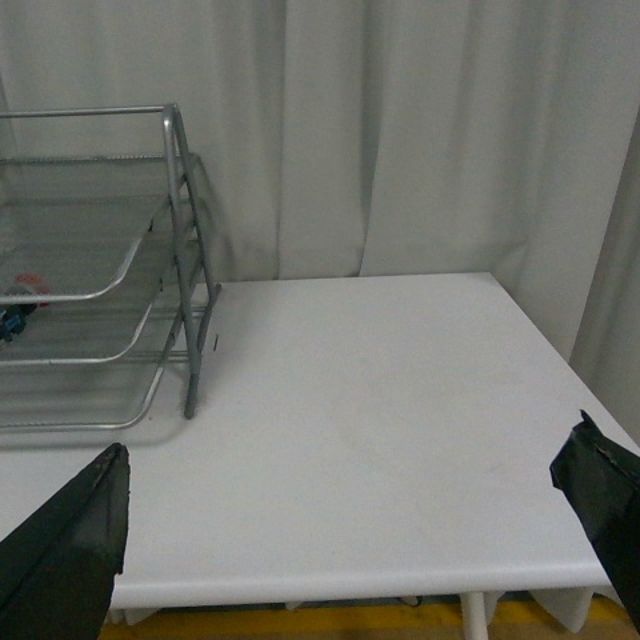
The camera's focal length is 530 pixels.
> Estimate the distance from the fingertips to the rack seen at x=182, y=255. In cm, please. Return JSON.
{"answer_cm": 43.7}
